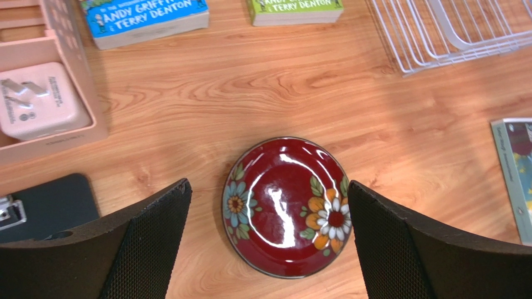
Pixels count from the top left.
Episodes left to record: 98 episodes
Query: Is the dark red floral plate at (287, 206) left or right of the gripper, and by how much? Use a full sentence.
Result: With respect to the gripper tips, the lateral displacement of the dark red floral plate at (287, 206) is 21 mm to the right.
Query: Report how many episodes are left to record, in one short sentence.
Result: There are 98 episodes left to record.
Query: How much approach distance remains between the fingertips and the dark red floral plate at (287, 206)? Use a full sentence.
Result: In the pointing direction, the distance still to close between the jaws and the dark red floral plate at (287, 206) is 74 mm.
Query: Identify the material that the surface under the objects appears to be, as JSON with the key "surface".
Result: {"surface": "wood"}
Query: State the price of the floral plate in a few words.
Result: Can't tell from the photo.
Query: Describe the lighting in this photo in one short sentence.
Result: The scene is brightly and fairly evenly lit, with small reflections on the glossy plate.
